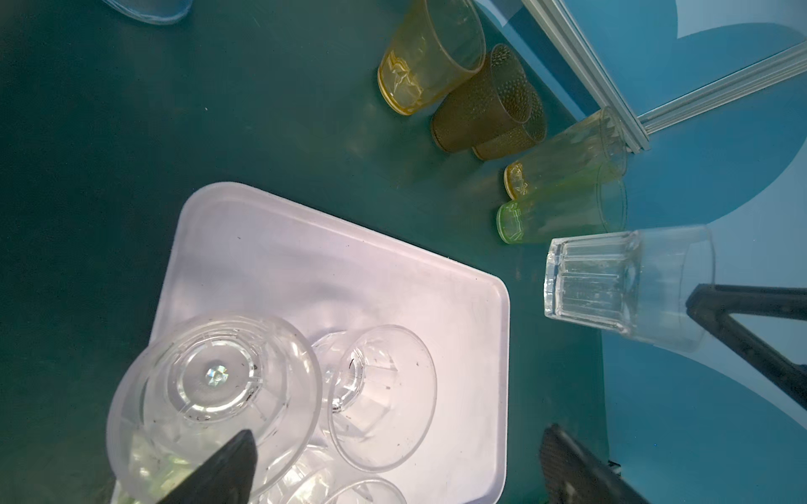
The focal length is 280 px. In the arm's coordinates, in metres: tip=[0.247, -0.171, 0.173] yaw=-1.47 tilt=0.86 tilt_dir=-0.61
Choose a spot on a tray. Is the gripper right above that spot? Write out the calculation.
Tray: at (262, 254)
Where the gripper would land: (312, 395)
Offset right in the picture ≈ -0.012 m
Offset up in the picture ≈ 0.085 m
Picture right, in the arm's axes = (cos(yaw), sin(yaw)) = (cos(-1.47), sin(-1.47)) = (0.101, -0.995)
Picture up, in the arm's axes = (-sin(yaw), cos(yaw)) = (0.995, 0.101)
Move = offset right * picture right + offset up * picture up = -0.012 * (0.101, -0.995) + 0.085 * (0.995, 0.101) = (0.083, 0.021) m
New position = tip + move = (0.247, -0.171) + (0.083, 0.021) = (0.330, -0.150) m
Distance to move = sqrt(0.083^2 + 0.021^2) = 0.086 m
Lined up (within 0.02 m)? 0.086 >= 0.02, so no
